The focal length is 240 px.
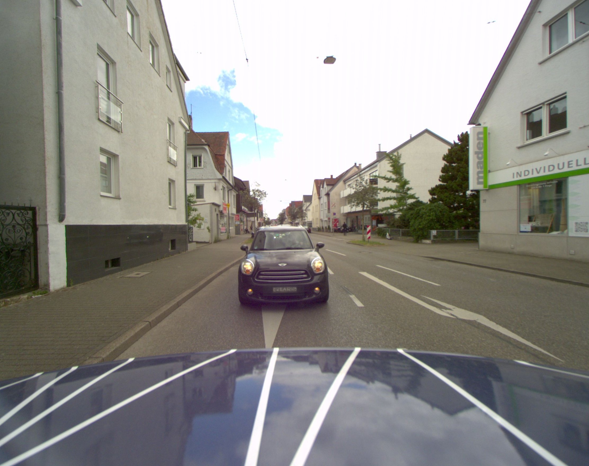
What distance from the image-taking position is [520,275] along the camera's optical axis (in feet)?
26.5

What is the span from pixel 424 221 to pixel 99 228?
18.9 m

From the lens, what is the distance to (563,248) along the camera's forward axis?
32.1 feet

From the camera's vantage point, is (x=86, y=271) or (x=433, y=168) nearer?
(x=86, y=271)

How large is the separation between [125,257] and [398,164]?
25640 mm

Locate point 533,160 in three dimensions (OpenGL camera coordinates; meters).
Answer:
(9.78, 2.98, -10.71)

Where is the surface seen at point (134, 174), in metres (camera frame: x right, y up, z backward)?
(-5.75, 2.10, -8.13)

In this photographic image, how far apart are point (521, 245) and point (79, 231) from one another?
16152 mm

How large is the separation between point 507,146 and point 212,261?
14.5 meters

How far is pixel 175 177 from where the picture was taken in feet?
39.0

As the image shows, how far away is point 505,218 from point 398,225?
12.2 m

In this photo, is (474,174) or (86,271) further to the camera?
(474,174)

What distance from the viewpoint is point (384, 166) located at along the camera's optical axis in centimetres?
3042

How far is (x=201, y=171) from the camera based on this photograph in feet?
72.4

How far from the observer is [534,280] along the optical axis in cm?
756

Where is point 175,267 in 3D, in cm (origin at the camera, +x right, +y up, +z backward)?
(-468, -133, -906)

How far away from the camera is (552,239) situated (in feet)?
33.2

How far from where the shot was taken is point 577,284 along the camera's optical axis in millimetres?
6928

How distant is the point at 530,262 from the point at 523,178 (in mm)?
3699

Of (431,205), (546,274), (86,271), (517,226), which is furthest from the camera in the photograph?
(431,205)

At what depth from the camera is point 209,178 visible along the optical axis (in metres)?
22.1

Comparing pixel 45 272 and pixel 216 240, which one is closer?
pixel 45 272

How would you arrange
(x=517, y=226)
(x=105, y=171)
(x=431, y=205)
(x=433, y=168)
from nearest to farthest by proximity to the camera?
(x=105, y=171), (x=517, y=226), (x=431, y=205), (x=433, y=168)
